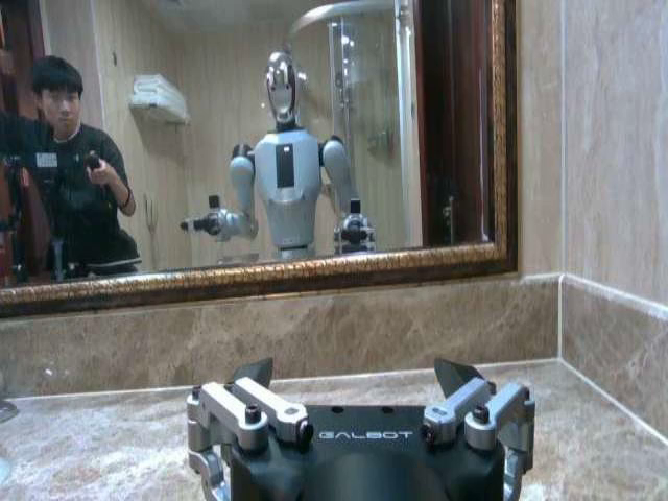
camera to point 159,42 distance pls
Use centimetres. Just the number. 278.9
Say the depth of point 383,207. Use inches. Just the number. 120.3
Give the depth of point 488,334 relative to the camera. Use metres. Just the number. 0.639
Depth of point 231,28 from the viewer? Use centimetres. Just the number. 292.0
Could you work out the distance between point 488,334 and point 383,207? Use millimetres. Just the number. 2462
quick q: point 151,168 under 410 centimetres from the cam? yep
